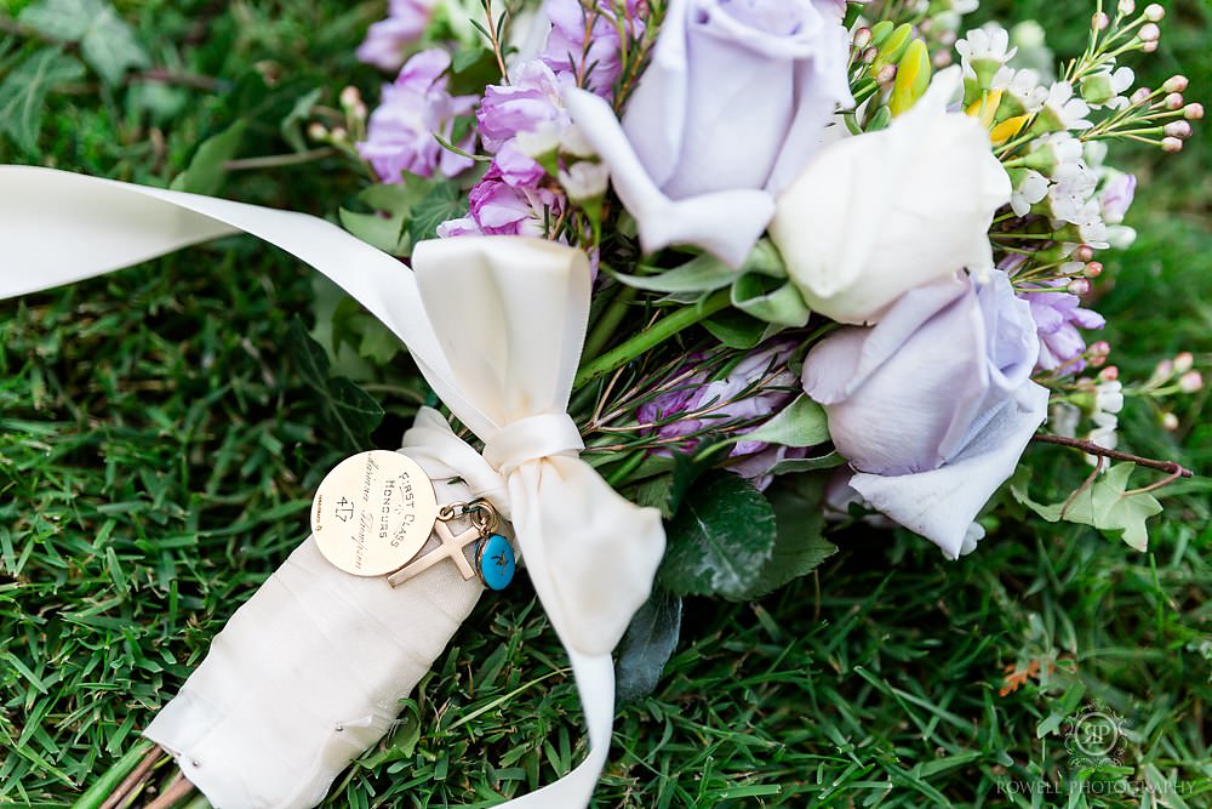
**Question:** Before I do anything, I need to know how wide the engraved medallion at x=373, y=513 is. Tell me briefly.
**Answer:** It measures about 2.6 centimeters.

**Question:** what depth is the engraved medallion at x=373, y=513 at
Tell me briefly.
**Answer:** The engraved medallion at x=373, y=513 sits about 32.2 centimeters away.

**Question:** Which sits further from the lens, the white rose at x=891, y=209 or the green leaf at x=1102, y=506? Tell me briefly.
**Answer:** I think the green leaf.

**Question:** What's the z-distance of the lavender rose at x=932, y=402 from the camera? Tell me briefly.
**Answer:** Close to 29.9 centimeters.

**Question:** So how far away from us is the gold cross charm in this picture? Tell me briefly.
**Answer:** It's about 32.2 centimeters away.

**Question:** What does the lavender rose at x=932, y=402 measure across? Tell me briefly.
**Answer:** Just about 5.3 centimeters.

